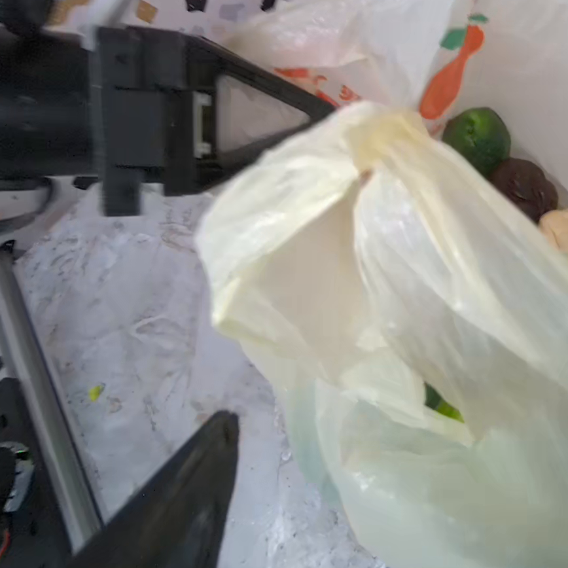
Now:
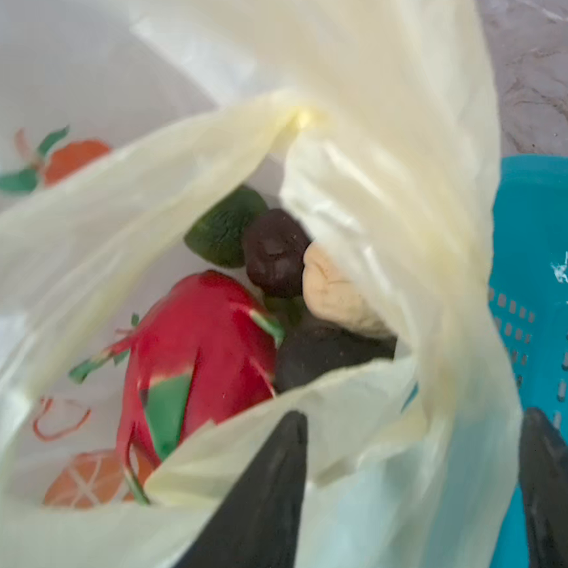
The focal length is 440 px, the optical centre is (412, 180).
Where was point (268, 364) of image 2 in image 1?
hidden
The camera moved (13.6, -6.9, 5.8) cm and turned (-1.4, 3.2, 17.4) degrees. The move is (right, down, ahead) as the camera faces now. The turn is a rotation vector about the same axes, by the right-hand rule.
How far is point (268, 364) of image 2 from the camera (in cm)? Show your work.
In image 1: hidden, so can't triangulate
Depth by eye ≈ 25.2 cm
